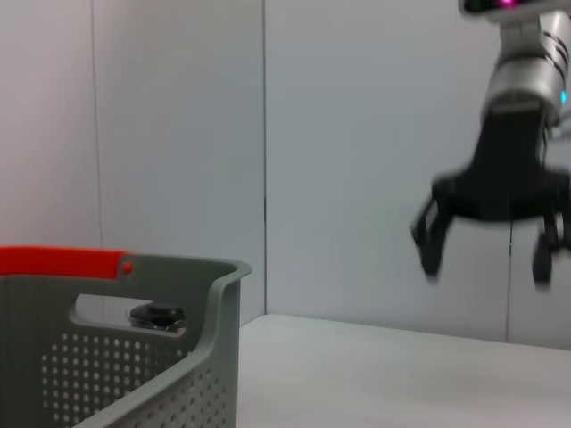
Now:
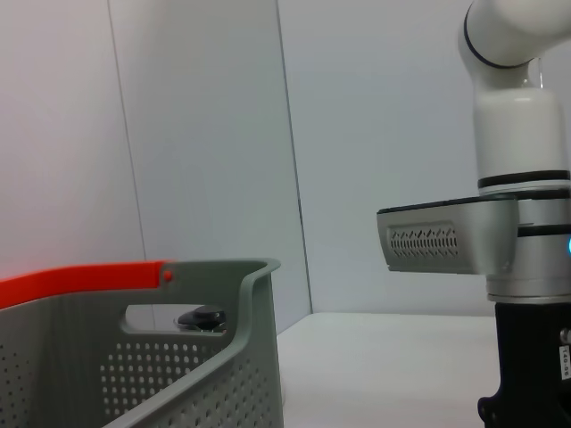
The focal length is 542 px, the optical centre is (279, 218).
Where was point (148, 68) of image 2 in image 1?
[126, 43]
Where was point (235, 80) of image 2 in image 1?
[215, 68]
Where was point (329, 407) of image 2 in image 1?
[278, 415]
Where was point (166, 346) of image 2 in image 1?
[116, 342]
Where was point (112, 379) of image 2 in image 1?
[54, 370]
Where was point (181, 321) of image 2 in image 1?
[134, 314]
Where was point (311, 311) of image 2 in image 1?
[265, 311]
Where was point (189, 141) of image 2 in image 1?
[161, 125]
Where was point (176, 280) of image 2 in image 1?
[135, 273]
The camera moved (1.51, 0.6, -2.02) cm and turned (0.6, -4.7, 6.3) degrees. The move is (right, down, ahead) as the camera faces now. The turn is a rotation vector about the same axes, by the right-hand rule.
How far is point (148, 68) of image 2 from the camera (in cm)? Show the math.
In image 1: (126, 43)
Lens distortion: small
Without the rotation = (126, 43) rotated by (-0.6, 4.7, -6.3) degrees = (156, 68)
Disparity in x = 156 - 148 = 8 px, too small to triangulate
Estimated depth ≈ 63.6 cm
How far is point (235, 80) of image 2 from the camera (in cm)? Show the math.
In image 1: (215, 68)
Lens distortion: small
Without the rotation = (215, 68) rotated by (-0.6, 4.7, -6.3) degrees = (244, 81)
Disparity in x = 244 - 235 = 9 px, too small to triangulate
Estimated depth ≈ 78.5 cm
